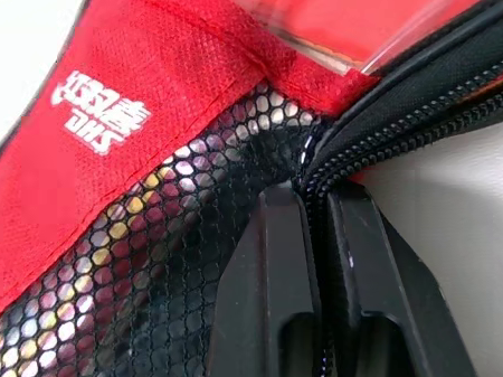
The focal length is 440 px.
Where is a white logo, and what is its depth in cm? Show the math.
Position in the image: (104, 118)
Edge pixels: (76, 136), (111, 89)
Apparent size = √((111 − 76)² + (136 − 89)²) = 59 px
Physical size ≈ 1.5 cm
Depth = focal length × physical size ÷ apparent size = 440 × 1.5 ÷ 59 = 11.2 cm
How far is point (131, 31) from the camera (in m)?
0.11
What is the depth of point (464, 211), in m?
0.09
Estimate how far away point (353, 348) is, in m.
0.06
